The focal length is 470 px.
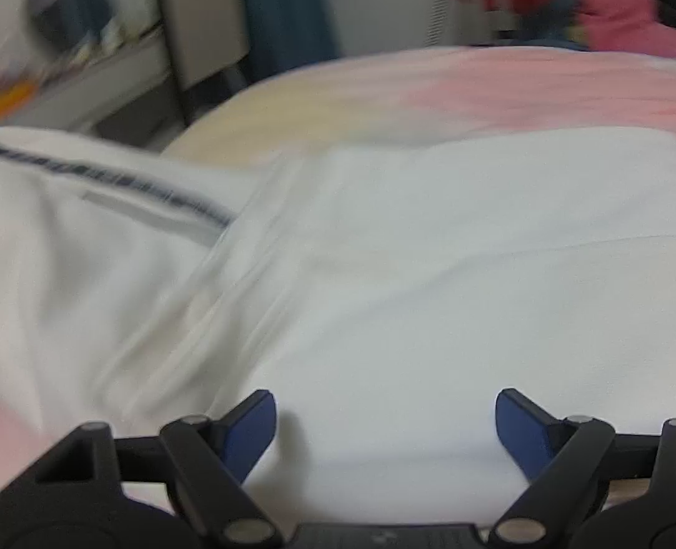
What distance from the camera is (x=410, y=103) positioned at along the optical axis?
0.468m

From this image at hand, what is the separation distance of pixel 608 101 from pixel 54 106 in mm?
1317

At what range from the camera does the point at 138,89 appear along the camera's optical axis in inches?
52.88

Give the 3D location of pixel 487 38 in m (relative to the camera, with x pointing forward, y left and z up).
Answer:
(1.130, -0.399, 0.664)

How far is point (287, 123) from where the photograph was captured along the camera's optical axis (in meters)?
0.507

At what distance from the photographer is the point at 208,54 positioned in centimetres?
130.9

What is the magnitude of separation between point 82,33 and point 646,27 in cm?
200.2

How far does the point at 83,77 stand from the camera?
1152 millimetres

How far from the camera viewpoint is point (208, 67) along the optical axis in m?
1.333

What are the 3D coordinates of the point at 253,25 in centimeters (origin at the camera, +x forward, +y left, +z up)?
(177.2, 38.3, 106.0)

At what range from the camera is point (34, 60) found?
1.366 meters

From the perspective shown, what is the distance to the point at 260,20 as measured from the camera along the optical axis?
174.7cm

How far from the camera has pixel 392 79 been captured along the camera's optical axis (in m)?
0.529

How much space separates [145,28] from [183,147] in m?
1.474

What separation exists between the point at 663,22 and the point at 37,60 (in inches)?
83.09

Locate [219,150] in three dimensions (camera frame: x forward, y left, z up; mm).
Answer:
(512, 138, 142)
